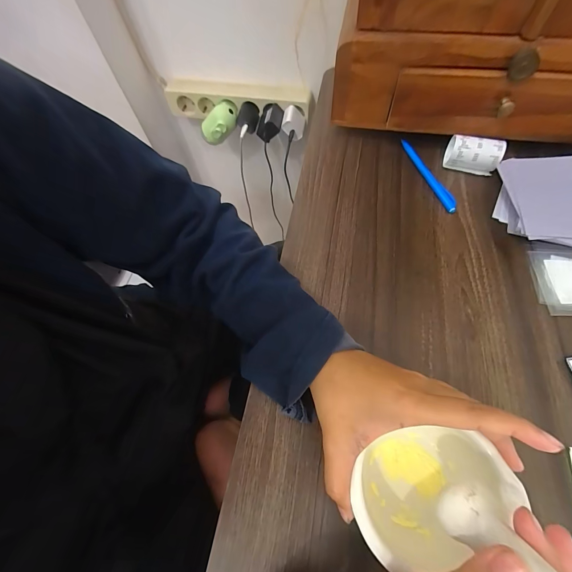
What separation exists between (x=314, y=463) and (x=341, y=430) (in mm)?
73

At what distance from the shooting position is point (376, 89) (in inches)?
13.55

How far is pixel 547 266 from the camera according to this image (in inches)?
11.69

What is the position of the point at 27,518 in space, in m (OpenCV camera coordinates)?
(-0.156, 0.140, 0.172)

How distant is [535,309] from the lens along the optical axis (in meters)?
0.281

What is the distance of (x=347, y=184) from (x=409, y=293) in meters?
0.169

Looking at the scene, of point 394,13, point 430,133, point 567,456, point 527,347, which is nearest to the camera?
point 567,456

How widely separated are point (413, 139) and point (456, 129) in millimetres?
52

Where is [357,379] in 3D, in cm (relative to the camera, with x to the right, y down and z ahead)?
(4.7, 6.1, 18.7)

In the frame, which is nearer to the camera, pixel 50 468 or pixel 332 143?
pixel 50 468

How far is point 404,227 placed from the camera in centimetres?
33.8

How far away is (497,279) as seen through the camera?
0.984 ft

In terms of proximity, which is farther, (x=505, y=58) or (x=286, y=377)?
(x=505, y=58)

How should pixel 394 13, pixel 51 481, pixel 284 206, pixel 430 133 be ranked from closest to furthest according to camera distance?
pixel 51 481
pixel 394 13
pixel 430 133
pixel 284 206

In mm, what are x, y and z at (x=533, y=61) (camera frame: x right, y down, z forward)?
(242, -220, 279)

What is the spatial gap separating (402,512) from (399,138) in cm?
41.8

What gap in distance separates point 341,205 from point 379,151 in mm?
107

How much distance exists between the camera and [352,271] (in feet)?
1.040

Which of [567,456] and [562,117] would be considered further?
[562,117]

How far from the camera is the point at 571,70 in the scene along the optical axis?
292 millimetres

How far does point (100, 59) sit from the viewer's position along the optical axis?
484 millimetres

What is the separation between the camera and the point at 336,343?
206 mm

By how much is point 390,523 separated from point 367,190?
1.114ft
